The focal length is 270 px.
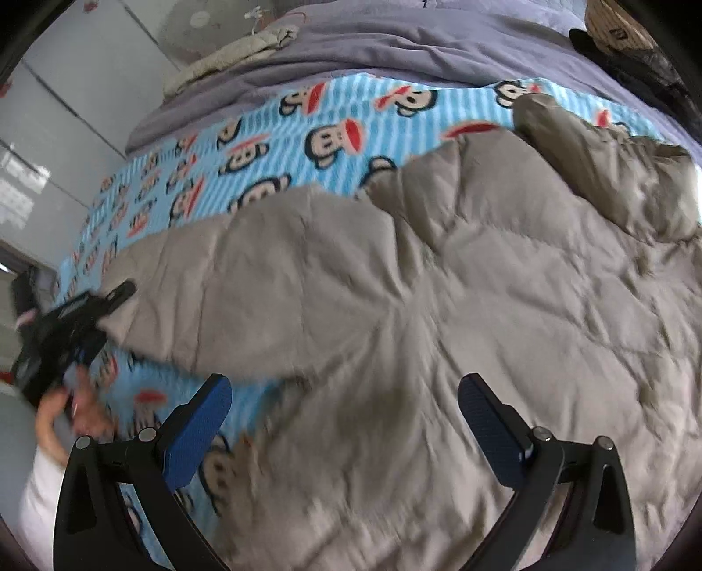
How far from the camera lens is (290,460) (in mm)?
146

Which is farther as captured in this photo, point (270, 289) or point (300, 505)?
point (270, 289)

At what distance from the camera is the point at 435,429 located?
0.128 m

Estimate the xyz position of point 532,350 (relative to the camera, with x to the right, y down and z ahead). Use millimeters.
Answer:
(106, 29, 126)

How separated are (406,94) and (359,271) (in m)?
0.251

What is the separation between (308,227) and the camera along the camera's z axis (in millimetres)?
189

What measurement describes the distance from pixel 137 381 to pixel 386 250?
1.016 ft

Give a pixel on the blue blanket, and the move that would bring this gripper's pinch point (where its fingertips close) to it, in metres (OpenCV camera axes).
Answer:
(263, 131), offset (-0.115, -0.265, 0.178)

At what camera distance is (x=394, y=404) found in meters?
0.139

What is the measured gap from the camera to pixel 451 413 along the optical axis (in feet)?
0.422

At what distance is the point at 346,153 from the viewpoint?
0.252 m

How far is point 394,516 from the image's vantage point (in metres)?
0.116

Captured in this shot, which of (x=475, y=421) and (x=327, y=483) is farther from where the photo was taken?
(x=327, y=483)

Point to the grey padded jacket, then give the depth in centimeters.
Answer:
(395, 307), 15.6 centimeters

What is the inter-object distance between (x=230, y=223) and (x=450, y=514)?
289mm

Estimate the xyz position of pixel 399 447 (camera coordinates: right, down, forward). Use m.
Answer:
(0.029, 0.081, 0.131)

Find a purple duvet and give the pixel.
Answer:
(395,39)

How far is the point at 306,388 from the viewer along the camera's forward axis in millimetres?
162

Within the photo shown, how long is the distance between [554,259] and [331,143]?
0.244 metres
